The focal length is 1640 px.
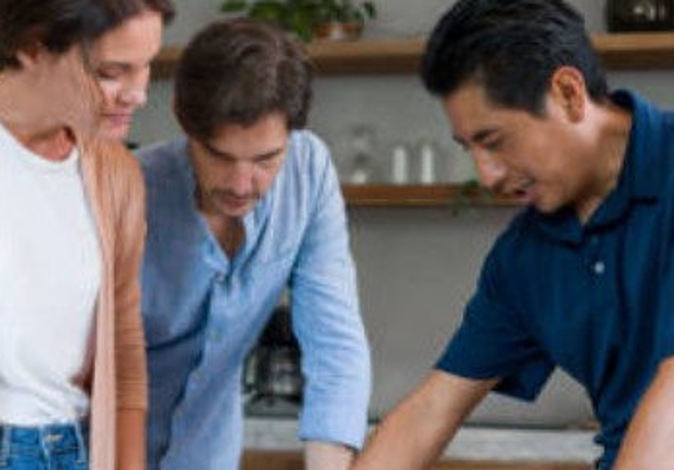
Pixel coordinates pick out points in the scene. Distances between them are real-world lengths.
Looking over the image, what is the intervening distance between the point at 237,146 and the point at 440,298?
2855mm

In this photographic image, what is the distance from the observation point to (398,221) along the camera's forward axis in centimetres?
491

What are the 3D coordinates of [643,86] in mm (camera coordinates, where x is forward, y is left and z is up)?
(4768, -859, 416)

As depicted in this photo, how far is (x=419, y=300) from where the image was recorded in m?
4.89

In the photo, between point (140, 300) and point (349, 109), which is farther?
point (349, 109)

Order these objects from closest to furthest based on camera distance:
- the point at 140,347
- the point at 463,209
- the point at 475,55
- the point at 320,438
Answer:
the point at 475,55
the point at 140,347
the point at 320,438
the point at 463,209

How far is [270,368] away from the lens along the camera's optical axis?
4.63 meters

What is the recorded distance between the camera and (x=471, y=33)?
5.45 ft

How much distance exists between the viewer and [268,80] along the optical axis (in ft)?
6.69

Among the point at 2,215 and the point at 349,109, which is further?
the point at 349,109

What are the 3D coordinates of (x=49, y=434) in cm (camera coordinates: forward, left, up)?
(183, 32, -22)

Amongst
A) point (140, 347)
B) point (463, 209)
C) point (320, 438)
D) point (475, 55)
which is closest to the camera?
point (475, 55)

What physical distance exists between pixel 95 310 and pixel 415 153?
2935 mm

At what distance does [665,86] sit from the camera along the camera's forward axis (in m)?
4.77

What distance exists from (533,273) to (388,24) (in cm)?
314

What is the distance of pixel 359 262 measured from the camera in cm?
493

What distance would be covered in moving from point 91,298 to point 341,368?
0.62 metres

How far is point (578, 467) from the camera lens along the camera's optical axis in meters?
4.18

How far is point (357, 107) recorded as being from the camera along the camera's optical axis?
493 centimetres

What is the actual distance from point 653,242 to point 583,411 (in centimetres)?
320

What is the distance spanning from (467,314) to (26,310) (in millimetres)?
533

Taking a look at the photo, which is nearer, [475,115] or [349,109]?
[475,115]

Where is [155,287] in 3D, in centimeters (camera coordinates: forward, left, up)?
(232, 26, -7)
